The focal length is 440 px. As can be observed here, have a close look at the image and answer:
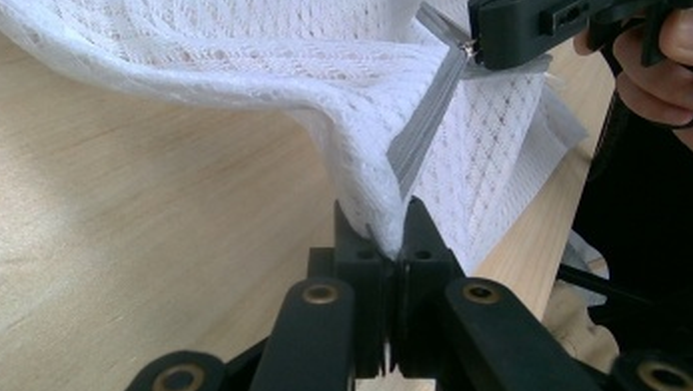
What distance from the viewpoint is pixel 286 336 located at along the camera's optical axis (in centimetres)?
6.1

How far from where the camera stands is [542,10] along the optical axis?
143mm

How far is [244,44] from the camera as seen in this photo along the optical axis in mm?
141

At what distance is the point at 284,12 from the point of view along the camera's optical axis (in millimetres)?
159

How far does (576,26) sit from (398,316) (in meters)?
0.126

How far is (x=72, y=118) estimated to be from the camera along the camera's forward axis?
0.362 ft

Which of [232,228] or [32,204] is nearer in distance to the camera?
[32,204]

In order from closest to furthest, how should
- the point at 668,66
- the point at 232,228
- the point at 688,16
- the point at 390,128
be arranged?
the point at 390,128
the point at 232,228
the point at 688,16
the point at 668,66

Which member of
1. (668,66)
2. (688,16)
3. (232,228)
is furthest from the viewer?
(668,66)

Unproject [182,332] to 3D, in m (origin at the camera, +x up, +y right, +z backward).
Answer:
(-0.035, -0.042, -0.110)

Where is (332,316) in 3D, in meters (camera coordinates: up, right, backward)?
(-0.018, -0.002, -0.066)

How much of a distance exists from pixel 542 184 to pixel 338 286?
0.238m

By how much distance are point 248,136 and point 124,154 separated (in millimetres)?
41

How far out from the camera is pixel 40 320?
0.091 metres

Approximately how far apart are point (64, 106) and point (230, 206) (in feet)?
0.167

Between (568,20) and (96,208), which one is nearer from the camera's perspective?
(96,208)

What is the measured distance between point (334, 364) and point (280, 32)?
13.1 centimetres

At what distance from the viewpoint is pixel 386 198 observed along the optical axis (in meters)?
0.089

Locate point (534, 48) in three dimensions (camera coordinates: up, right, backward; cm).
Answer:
(5.1, 6.5, -15.1)

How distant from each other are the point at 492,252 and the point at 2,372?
19.1cm

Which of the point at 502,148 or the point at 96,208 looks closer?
the point at 96,208

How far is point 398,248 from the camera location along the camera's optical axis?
86 millimetres

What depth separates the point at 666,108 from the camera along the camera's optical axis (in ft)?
0.676
